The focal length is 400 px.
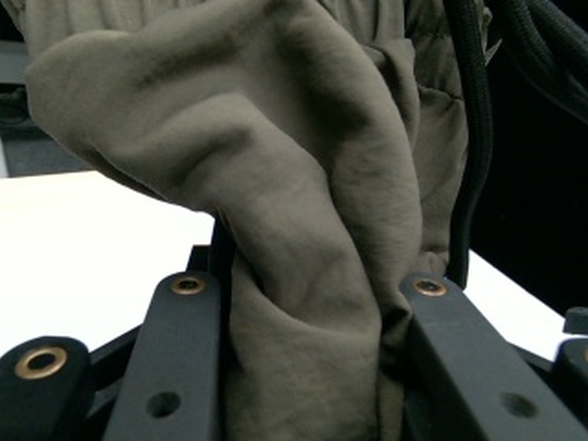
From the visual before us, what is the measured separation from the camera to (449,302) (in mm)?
74

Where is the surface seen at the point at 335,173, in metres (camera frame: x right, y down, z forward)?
(0.007, -0.009, 0.074)

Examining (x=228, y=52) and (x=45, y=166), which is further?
(x=45, y=166)

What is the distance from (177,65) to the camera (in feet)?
0.21

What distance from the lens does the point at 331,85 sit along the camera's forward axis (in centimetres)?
6.9

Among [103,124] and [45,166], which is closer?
[103,124]

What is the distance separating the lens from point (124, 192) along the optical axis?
16.92 inches

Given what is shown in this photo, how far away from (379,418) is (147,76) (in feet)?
0.23

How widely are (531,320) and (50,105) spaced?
547mm

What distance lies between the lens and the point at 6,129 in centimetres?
155.9

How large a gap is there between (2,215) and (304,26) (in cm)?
38.8

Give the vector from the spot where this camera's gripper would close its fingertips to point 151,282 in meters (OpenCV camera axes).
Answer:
(-0.126, 0.052, 0.231)

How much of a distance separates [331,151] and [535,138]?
982mm

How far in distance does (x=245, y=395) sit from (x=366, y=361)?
0.068 ft

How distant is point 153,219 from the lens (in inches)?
16.10

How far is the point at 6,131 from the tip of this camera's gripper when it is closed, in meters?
1.91

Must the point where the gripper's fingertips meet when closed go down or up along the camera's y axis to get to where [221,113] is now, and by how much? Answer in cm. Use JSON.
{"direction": "up", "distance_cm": 2.0}

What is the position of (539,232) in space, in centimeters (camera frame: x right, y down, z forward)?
(54.2, 2.7, 93.1)

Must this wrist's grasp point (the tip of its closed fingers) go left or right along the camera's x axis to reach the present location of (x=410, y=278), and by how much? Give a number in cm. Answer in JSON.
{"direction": "right", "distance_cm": 2.3}

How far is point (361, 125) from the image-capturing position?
0.07 m

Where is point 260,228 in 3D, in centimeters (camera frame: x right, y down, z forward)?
(-0.6, 0.1, 6.6)

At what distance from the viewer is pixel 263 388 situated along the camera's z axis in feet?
0.21

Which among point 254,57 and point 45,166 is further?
point 45,166

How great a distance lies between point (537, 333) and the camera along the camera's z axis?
47.3 centimetres
